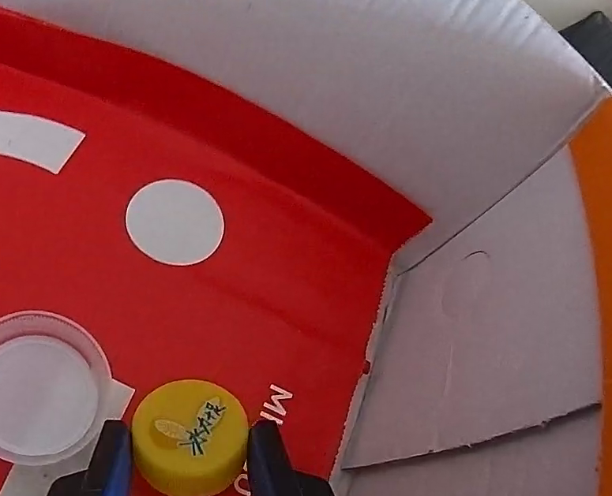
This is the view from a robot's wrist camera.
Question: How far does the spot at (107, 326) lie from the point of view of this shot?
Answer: Maybe 130 mm.

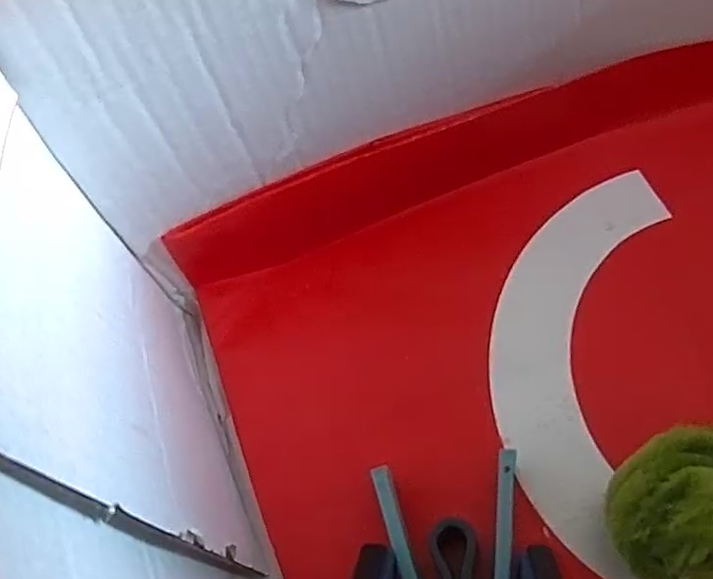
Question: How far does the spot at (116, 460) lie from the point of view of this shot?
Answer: Maybe 93 mm.

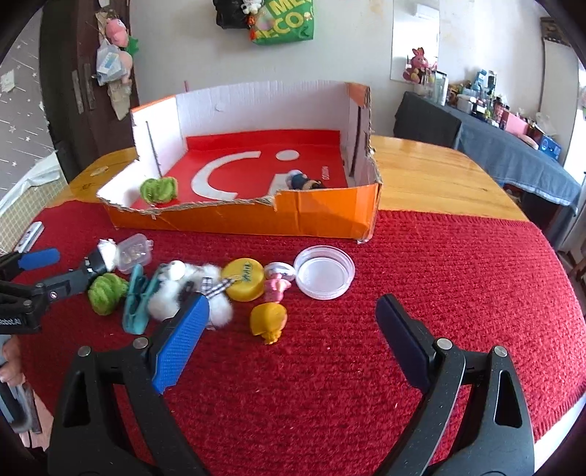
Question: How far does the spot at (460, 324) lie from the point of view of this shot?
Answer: Maybe 118 mm.

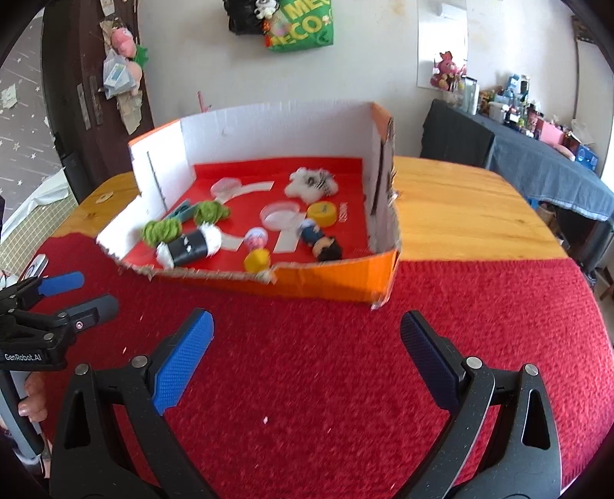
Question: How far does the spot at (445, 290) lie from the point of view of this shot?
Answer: Maybe 170 mm.

